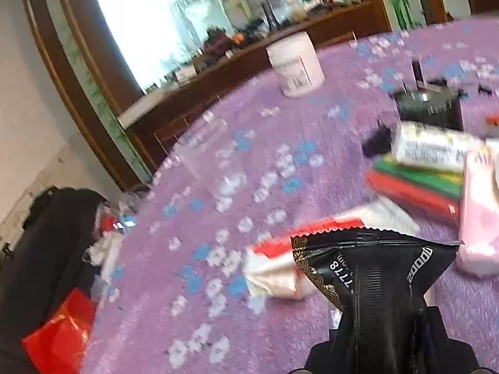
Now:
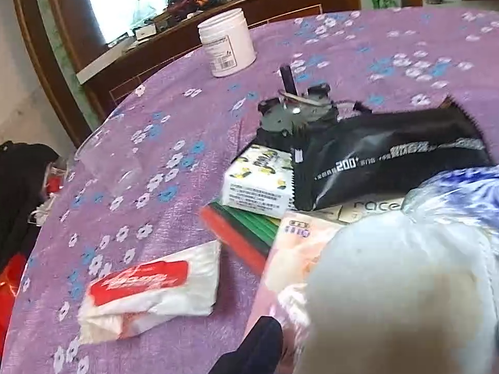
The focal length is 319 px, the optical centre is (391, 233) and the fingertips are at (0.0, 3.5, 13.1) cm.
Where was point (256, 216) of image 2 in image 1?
[424, 171]
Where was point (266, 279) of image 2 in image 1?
[471, 195]
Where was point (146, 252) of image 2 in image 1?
[296, 224]
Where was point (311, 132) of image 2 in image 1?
[453, 107]
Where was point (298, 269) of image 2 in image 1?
[492, 185]
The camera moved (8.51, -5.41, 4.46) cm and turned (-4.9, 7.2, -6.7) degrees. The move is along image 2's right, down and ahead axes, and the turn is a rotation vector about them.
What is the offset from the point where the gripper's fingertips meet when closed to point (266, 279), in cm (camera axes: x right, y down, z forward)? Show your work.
Same point in image 1: (471, 195)
Lens distortion: small
Corrected for the turn = (471, 195) rotated by (4.9, -7.2, 6.7) degrees = (436, 175)
Parallax in x = 436 - 266 = 170 px
Pixels from centre = 436 - 391 = 45 px
Depth = (focal length * move right - pixels from centre * move ahead) / parallax = (319 * 8.51 - 45 * 4.46) / 170 = (2714.69 - 200.7) / 170 = 2513.99 / 170 = 14.8 cm
Right of the camera: about -6.2 cm
Down from the camera: about 2.3 cm
From the fingertips = (right, down, depth) - fingertips = (-6.2, 2.3, 14.8) - (0.0, 3.5, 13.1) = (-6.2, -1.2, 1.7) cm
Between the fingers? no
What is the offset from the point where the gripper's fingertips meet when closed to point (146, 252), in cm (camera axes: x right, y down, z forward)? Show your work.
Same point in image 1: (296, 224)
Lens distortion: too large to triangulate
Estimated depth: about 19.0 cm
Right of the camera: about -18.7 cm
Down from the camera: about 1.5 cm
From the fingertips = (right, down, depth) - fingertips = (-18.7, 1.5, 19.0) - (0.0, 3.5, 13.1) = (-18.7, -2.0, 5.9) cm
Between the fingers? no
